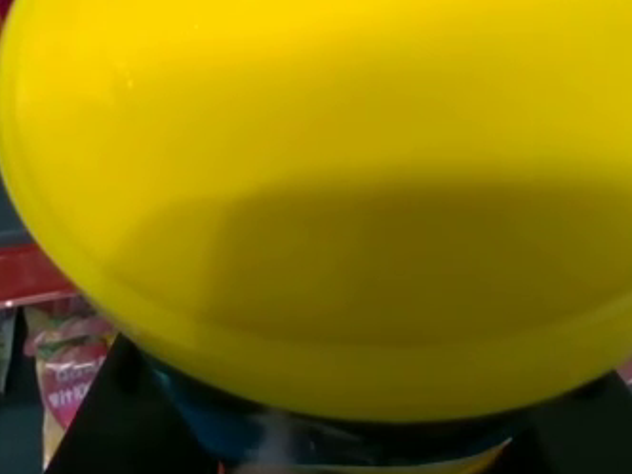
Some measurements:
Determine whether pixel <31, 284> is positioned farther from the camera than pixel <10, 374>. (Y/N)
N
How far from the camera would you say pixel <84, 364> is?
About 72.1cm
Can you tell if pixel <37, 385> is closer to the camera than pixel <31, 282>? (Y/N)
N
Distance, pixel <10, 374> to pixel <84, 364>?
About 10.7cm
